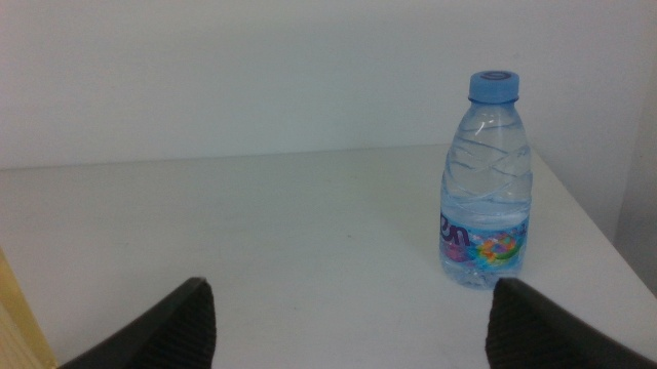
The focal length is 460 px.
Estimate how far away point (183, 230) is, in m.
0.498
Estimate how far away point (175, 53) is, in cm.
59.8
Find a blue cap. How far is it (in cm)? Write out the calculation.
Location: (494, 83)
Opposite edges: (470, 87), (517, 87)
Span in pixels = 517 − 470 = 47 px
True span ≈ 3.1 cm
Depth = focal length × true span / span in pixels = 460 × 3.1 / 47 = 30.3 cm
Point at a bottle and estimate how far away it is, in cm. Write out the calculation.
Location: (487, 174)
Opposite edges: (478, 288), (495, 70)
Span in pixels = √((495 − 478)² + (288 − 70)²) = 219 px
True span ≈ 16.9 cm
Depth = focal length × true span / span in pixels = 460 × 16.9 / 219 = 35.5 cm
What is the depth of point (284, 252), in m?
0.448
